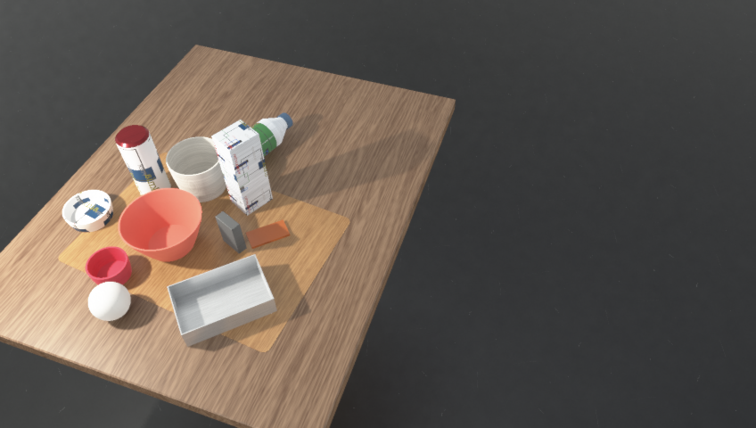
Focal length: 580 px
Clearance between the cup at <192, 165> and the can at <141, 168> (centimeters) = 1.1 cm
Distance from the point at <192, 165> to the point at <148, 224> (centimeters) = 14.4 cm
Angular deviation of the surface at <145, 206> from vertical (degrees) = 20°
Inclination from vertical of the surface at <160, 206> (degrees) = 22°
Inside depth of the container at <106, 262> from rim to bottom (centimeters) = 3.0 cm
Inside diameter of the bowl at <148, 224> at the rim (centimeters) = 12.2 cm
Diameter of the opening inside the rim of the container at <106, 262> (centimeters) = 5.6 cm
